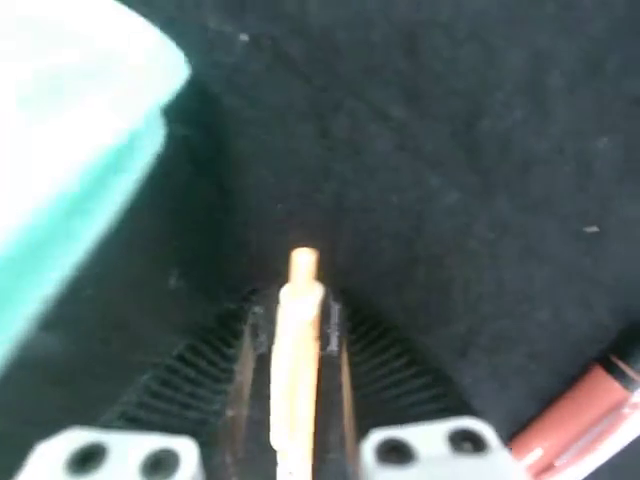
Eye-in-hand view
Looking at the surface at [422, 434] and the red-brown pen located at [586, 416], what sits nearer the lens is the surface at [422, 434].
The image puts the orange pencil located at [298, 341] at a depth of 126 mm.
The surface at [475, 452] is at a depth of 77 mm.
The surface at [218, 89] lies at roughly 104 mm from the camera.
